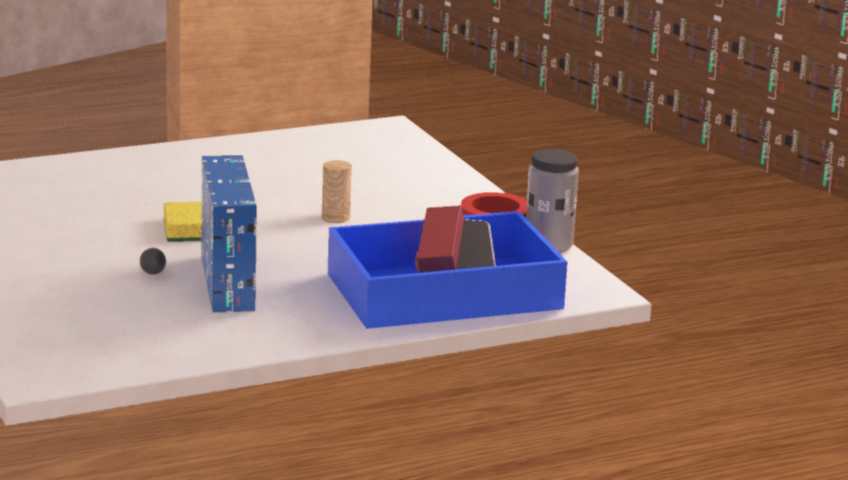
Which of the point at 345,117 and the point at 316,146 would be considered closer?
the point at 316,146

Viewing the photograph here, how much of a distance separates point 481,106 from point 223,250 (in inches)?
154.03

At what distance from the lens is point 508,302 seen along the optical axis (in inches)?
121.91

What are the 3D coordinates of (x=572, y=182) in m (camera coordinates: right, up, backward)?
(0.226, 0.087, -3.284)

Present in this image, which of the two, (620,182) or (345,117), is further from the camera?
(620,182)

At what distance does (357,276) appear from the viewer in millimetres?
3060

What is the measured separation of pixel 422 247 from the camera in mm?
3108

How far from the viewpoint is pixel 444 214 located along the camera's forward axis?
3160 mm

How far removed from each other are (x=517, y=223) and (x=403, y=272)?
192 millimetres

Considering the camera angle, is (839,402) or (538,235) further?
(839,402)

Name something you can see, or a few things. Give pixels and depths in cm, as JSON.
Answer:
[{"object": "box", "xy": [228, 233], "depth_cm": 302.5}, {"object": "sponge", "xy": [182, 221], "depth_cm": 330.3}]

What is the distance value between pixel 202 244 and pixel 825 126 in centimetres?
339.4

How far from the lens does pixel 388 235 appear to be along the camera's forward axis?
3214mm

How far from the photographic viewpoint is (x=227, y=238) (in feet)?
9.933

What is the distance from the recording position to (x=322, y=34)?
568.8cm

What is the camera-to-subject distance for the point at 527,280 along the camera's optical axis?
3.093 metres

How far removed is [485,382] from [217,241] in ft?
6.869

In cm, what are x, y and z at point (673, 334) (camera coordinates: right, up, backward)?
(61.6, -23.3, -534.1)
